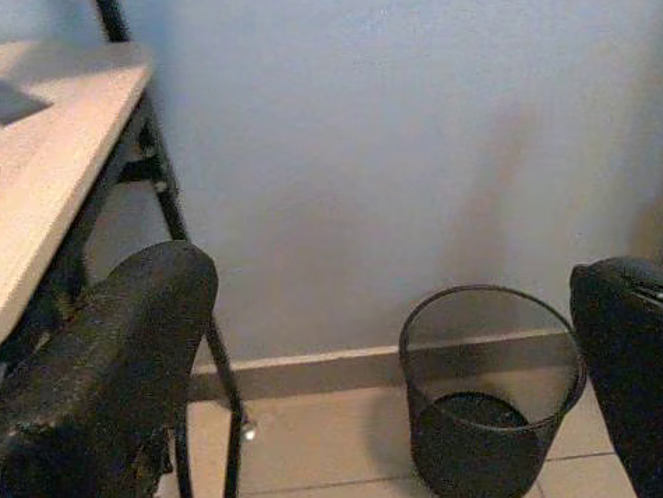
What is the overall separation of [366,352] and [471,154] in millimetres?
401

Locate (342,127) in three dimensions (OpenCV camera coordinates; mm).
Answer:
(14, -152, 706)

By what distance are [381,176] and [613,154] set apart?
321 millimetres

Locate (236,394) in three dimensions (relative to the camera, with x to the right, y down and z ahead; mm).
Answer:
(-158, 243, 961)

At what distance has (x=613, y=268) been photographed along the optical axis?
0.089m

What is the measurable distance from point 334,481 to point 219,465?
0.183 metres

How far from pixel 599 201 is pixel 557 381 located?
0.272 m

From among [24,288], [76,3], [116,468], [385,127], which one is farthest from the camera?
[385,127]

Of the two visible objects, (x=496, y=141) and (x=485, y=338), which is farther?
(x=485, y=338)

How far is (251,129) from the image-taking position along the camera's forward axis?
2.278ft

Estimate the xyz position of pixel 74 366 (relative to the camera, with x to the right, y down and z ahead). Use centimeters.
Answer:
(-2.8, 1.3, 6.4)

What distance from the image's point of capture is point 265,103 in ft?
2.217

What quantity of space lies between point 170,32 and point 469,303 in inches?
22.98

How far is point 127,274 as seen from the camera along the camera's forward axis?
83 mm

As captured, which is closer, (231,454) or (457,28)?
(457,28)

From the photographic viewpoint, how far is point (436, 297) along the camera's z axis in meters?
0.857

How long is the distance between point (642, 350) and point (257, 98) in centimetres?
63.8

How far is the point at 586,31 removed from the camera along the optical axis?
2.127 feet

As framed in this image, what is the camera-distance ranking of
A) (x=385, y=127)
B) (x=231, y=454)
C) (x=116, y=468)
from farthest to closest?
1. (x=231, y=454)
2. (x=385, y=127)
3. (x=116, y=468)

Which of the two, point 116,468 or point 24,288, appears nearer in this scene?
point 116,468

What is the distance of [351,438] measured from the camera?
0.965 m

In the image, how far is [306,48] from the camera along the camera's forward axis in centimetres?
63.8

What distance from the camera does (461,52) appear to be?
65.6cm
